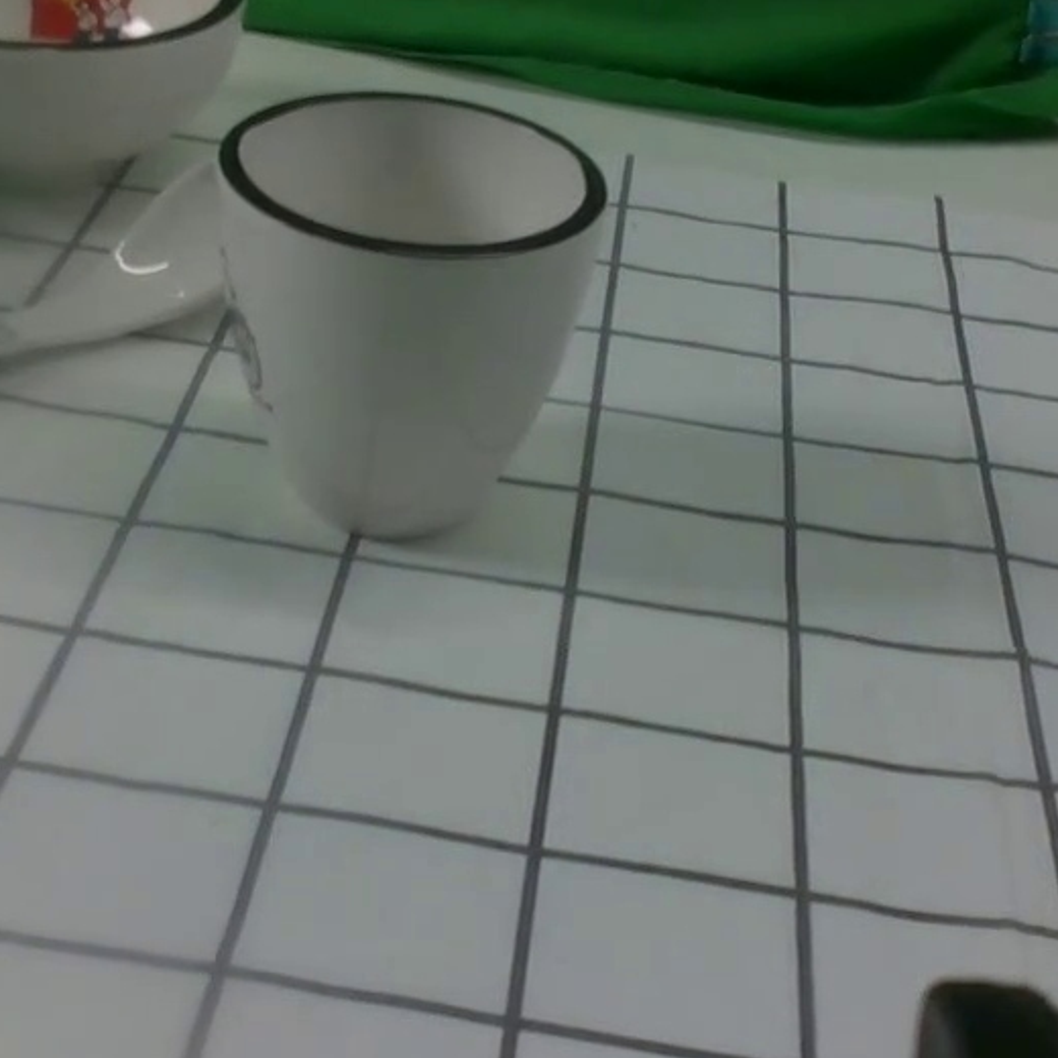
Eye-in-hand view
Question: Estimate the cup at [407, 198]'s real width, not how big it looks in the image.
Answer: 6.8 centimeters.

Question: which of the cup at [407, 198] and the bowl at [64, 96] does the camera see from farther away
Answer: The bowl.

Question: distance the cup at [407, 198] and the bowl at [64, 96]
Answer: 12.3 centimeters.

